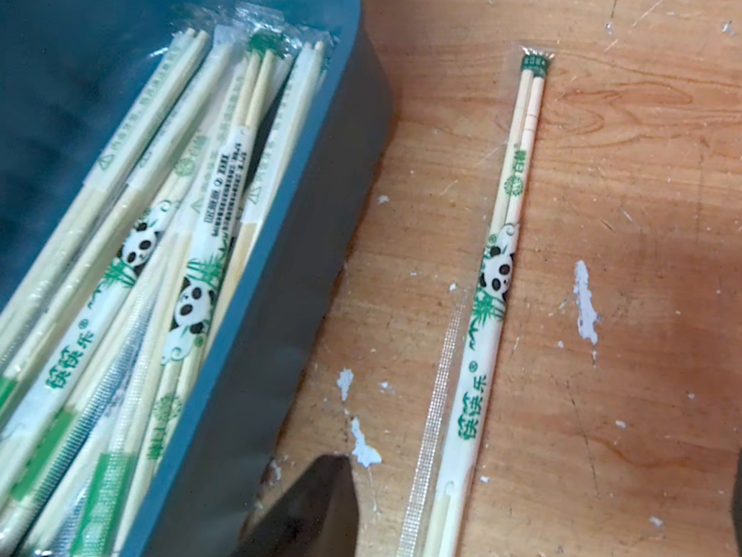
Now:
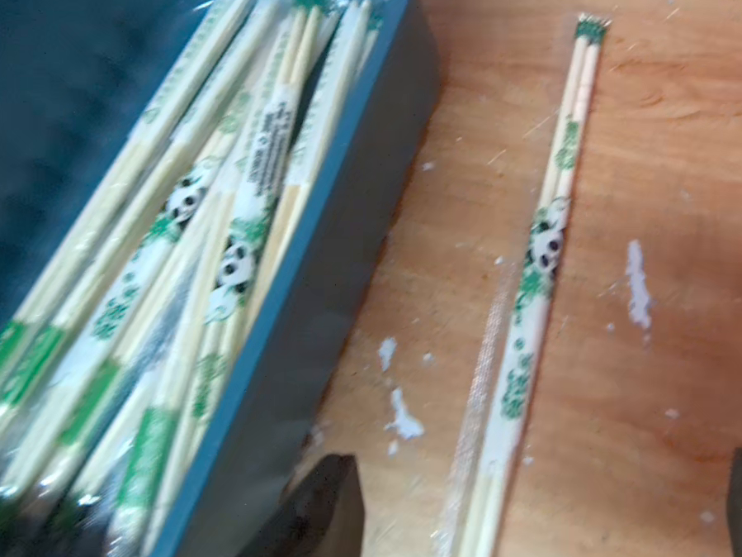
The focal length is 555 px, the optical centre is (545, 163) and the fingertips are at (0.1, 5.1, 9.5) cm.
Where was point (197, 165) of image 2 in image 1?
[153, 208]
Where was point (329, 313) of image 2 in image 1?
[287, 347]
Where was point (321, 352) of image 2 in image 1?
[278, 386]
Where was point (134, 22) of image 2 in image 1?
[87, 71]
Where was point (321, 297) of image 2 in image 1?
[278, 332]
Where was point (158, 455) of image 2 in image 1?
[115, 502]
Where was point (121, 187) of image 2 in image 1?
[76, 234]
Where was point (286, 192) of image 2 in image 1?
[243, 231]
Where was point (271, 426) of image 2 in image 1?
[228, 461]
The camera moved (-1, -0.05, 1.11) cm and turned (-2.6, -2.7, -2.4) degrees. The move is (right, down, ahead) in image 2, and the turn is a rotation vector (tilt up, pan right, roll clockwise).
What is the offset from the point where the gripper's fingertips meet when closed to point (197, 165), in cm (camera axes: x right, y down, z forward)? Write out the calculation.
Same point in image 1: (153, 208)
Lens distortion: small
Without the rotation = (153, 208) rotated by (2.6, 2.7, 2.4) degrees = (191, 166)
Disparity in x = 191 − 197 = -6 px, too small to triangulate
Estimated depth ≈ 23.1 cm
Right of the camera = (x − centre x) × depth / focal length = (197 − 545) × 23.1 / 555 = -14.5 cm
Down from the camera = (y − centre y) × depth / focal length = (165 − 163) × 23.1 / 555 = 0.1 cm
From the fingertips = (right, down, depth) − fingertips = (-14.5, 0.1, 23.1) − (0.1, 5.1, 9.5) = (-14.6, -5.0, 13.6) cm
Between the fingers? no
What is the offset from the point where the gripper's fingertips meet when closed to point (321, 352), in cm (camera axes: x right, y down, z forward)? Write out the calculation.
Same point in image 1: (278, 386)
Lens distortion: small
Without the rotation = (278, 386) rotated by (2.6, 2.7, 2.4) degrees = (305, 343)
Disparity in x = 305 − 321 = -16 px
Pixels from centre = 305 − 545 = -240 px
Depth = (focal length × move right − pixels from centre × move ahead) / disparity = (555 × (-1) − (-240) × 1.11) / (-16) = (-555 − (-266.4)) / (-16) = -288.6 / (-16) = 18.0 cm
Right of the camera ≈ -7.3 cm
Down from the camera ≈ 5.7 cm
From the fingertips = (right, down, depth) − fingertips = (-7.3, 5.7, 18.0) − (0.1, 5.1, 9.5) = (-7.4, 0.6, 8.5) cm
Between the fingers? no
